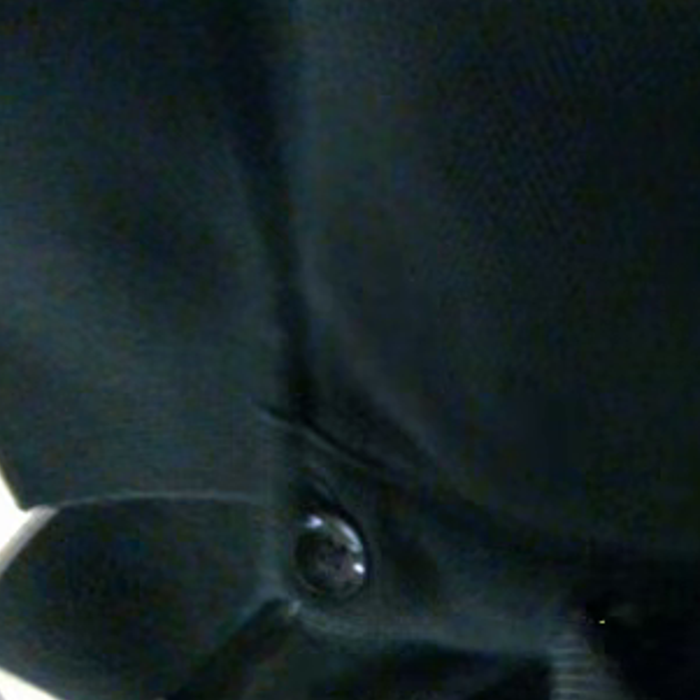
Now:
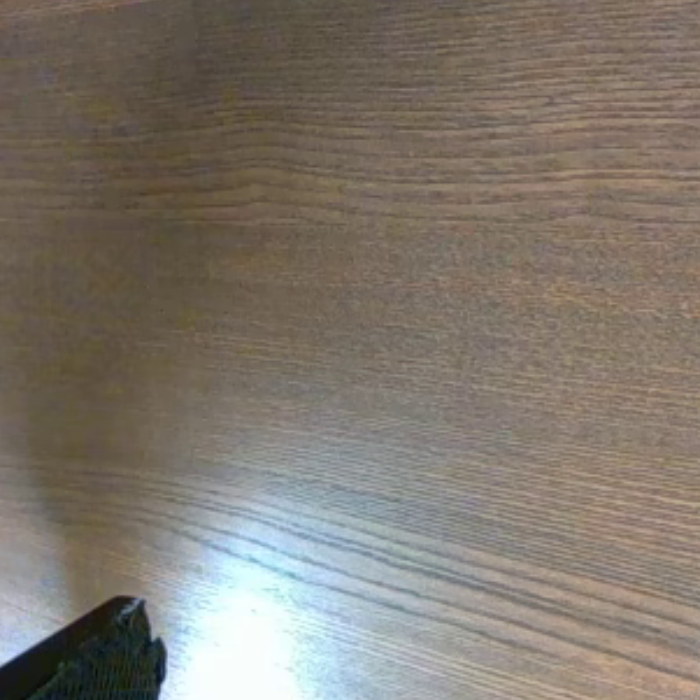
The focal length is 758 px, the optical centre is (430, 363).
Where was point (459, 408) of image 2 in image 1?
out of view
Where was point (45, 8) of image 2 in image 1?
out of view
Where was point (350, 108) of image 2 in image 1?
out of view
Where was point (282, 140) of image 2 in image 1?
out of view
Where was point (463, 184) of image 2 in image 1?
out of view
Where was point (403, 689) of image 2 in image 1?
out of view
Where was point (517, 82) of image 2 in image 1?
out of view
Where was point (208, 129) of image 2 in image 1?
out of view
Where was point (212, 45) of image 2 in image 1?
out of view
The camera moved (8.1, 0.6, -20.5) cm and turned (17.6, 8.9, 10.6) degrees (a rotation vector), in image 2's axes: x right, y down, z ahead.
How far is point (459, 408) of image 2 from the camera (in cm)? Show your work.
Same point in image 1: out of view, so can't triangulate
Depth ≈ 30.7 cm
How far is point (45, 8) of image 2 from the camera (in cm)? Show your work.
Same point in image 1: out of view, so can't triangulate
Depth ≈ 39.4 cm
